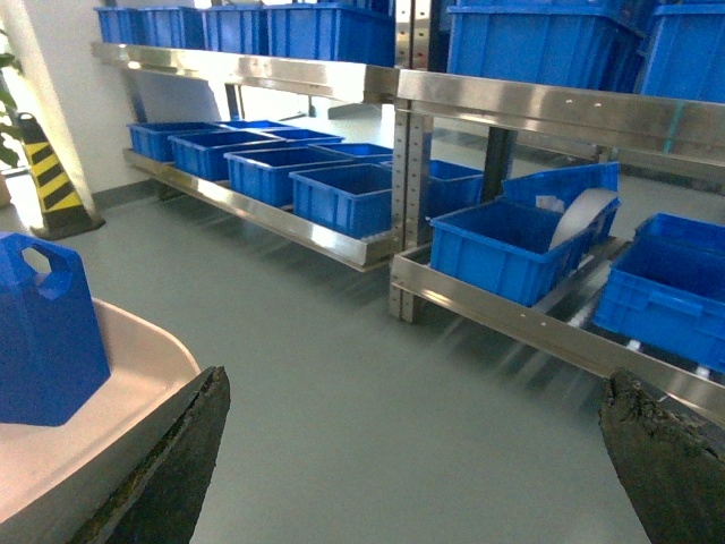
In the photo, the beige tray near (59, 493) is found to the left of the gripper.
The beige tray near (59, 493) sits 6.4 cm from the camera.
